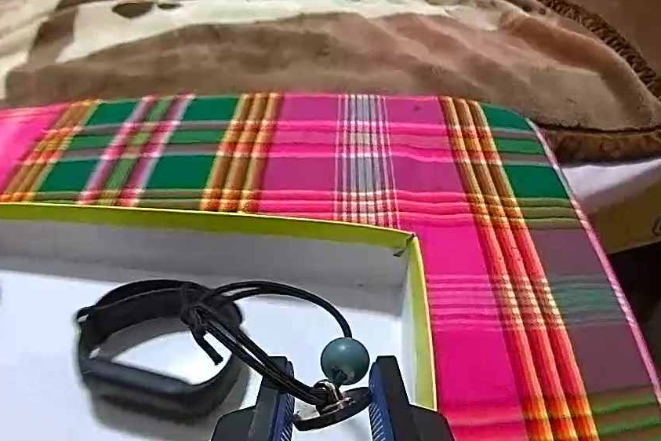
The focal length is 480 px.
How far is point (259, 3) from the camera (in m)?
0.661
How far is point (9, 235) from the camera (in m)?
0.205
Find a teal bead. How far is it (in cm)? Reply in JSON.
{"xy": [344, 355], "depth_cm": 13.4}
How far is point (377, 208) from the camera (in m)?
0.248
